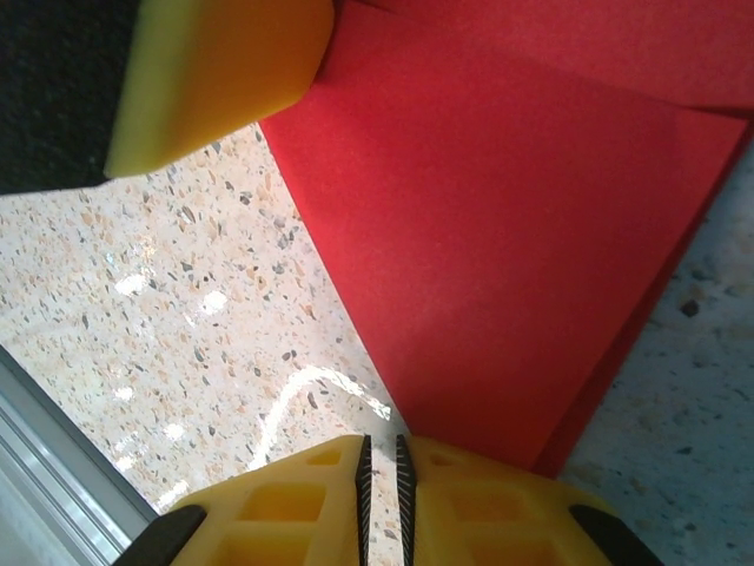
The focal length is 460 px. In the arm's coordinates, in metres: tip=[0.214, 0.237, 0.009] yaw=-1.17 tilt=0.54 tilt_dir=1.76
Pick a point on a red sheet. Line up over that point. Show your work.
Red sheet: at (496, 201)
Where the gripper would land: (395, 446)
Gap right in the picture ≈ 0.019 m
Gap up in the picture ≈ 0.053 m
Picture right, in the arm's axes = (cos(yaw), sin(yaw)) = (cos(-1.17), sin(-1.17)) = (0.390, -0.921)
Picture up, in the arm's axes = (-sin(yaw), cos(yaw)) = (0.921, 0.390)
Move = gap right × picture right + gap up × picture up = 0.019 × (0.390, -0.921) + 0.053 × (0.921, 0.390) = (0.056, 0.003) m
Target = tip + move = (0.214, 0.237) + (0.056, 0.003) = (0.270, 0.240) m
Length of the move = √(0.056² + 0.003²) = 0.056 m
Lined up before the move (within 0.02 m)? 0.056 ≥ 0.02, so no
